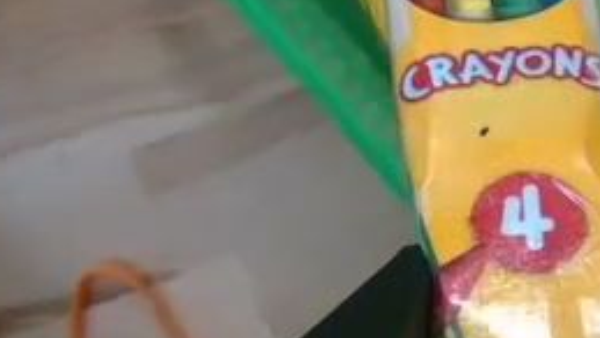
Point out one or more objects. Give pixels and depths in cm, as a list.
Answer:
- yellow Crayola crayon packet (520,195): 9.4 cm

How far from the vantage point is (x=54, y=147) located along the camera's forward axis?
0.875ft

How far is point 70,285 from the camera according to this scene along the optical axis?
0.272m

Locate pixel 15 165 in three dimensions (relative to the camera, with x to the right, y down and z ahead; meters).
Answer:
(-0.091, -0.001, 0.271)

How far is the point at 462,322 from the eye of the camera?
87 mm

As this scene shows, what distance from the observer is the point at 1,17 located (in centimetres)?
26.6

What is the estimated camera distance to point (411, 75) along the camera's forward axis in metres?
0.113

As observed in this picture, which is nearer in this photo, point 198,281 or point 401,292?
point 401,292

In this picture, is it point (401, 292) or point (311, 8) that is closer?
point (401, 292)

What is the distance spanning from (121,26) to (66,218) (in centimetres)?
6.6

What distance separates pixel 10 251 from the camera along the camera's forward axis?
0.275 meters

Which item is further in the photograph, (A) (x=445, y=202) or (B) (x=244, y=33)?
(B) (x=244, y=33)

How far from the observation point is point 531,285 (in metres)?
0.087

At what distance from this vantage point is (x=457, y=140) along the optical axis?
102 mm

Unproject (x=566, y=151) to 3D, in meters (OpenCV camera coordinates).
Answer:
(0.036, -0.002, 0.096)

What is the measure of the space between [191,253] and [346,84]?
9.3cm

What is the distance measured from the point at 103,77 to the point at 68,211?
0.152 ft

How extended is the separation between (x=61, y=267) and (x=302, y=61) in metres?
0.130
